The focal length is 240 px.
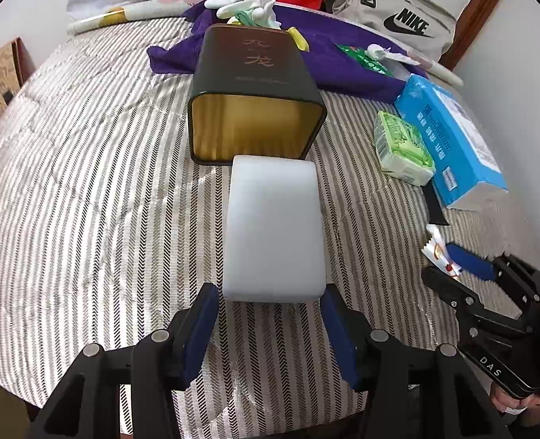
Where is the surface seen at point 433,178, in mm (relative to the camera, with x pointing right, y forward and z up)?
(174, 216, 45)

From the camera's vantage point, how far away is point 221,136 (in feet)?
0.47

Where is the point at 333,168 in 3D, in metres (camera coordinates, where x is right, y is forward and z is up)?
(0.051, 0.190, 0.042)

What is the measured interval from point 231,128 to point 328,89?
0.16 meters

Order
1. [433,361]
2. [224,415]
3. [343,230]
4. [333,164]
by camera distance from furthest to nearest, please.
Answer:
1. [333,164]
2. [343,230]
3. [224,415]
4. [433,361]

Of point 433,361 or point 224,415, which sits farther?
point 224,415

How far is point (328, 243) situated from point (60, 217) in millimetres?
191

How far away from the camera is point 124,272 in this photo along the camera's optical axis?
124mm

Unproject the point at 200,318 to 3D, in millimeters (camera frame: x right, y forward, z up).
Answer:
(-27, 85, -38)

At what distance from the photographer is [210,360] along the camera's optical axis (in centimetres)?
11.4

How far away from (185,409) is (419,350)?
0.12 meters

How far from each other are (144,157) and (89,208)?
0.06m

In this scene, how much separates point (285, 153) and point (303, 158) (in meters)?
0.02

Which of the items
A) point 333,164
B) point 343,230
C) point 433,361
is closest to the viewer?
point 433,361

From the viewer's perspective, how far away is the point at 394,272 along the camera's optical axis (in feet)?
0.53

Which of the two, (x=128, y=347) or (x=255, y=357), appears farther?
(x=255, y=357)

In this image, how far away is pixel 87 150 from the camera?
15.2cm

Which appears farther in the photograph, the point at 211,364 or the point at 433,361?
the point at 211,364

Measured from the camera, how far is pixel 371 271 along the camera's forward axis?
0.518 ft

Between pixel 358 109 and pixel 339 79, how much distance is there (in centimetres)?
4.1

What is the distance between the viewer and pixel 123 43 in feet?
0.75

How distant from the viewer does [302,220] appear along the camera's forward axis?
122mm

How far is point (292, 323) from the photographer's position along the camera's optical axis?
0.13 m
